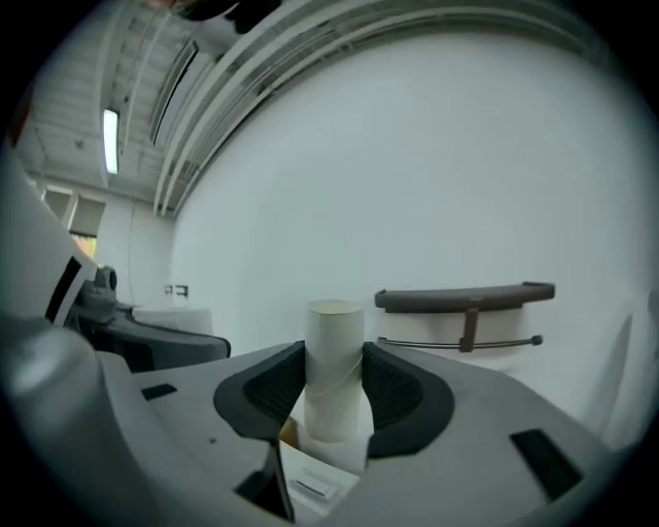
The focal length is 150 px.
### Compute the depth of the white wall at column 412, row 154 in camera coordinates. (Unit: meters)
0.321 meters

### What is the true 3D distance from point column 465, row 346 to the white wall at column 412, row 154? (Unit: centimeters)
43.1 centimeters

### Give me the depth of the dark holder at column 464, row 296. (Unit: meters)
0.171 meters

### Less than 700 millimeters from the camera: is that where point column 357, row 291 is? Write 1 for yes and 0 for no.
1

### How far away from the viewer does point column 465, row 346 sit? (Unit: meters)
0.172 meters

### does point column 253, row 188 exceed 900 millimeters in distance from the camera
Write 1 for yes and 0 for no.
0

